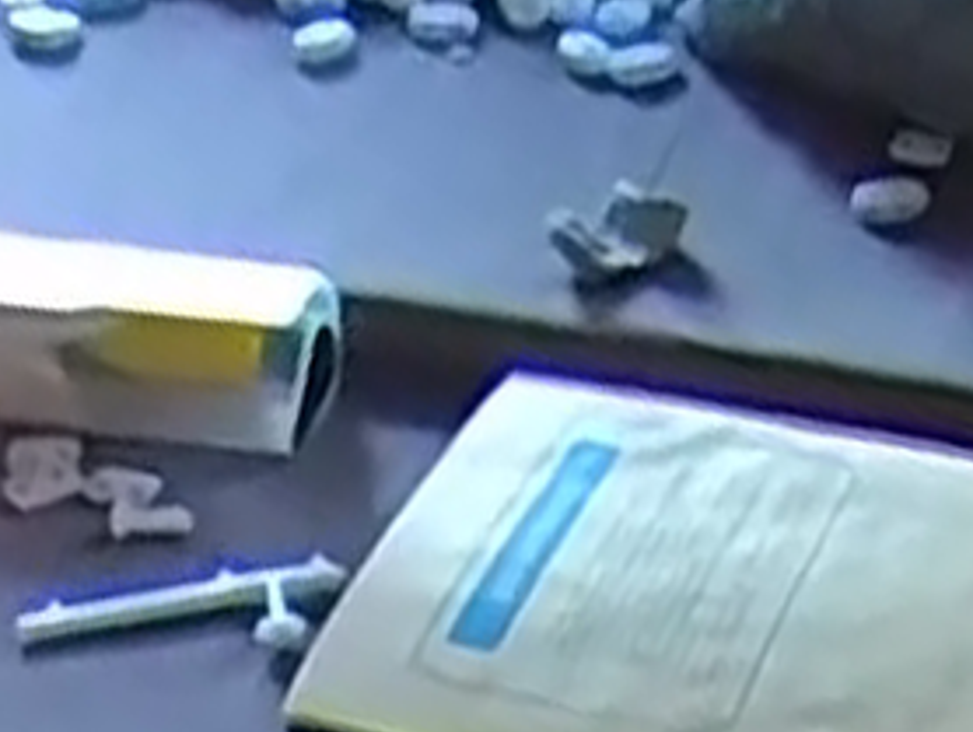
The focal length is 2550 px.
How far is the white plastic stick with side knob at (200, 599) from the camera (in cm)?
60.2
